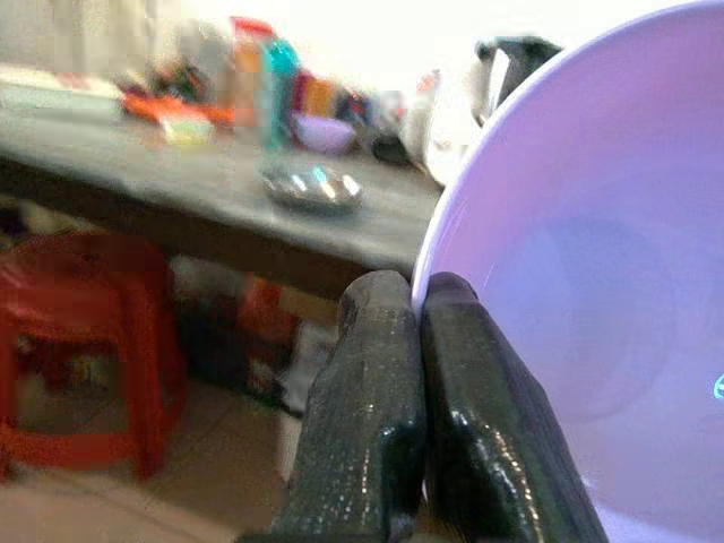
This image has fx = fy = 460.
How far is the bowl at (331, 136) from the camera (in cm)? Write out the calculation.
True span ≈ 13.1 cm
Edges: (294, 130), (353, 140)
Span in pixels = sqrt((353 - 294)^2 + (140 - 130)^2) = 60 px
Depth = focal length * true span / span in pixels = 460 * 13.1 / 60 = 100.4 cm
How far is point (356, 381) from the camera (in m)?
0.061
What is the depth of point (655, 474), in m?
0.130
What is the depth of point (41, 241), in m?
0.917
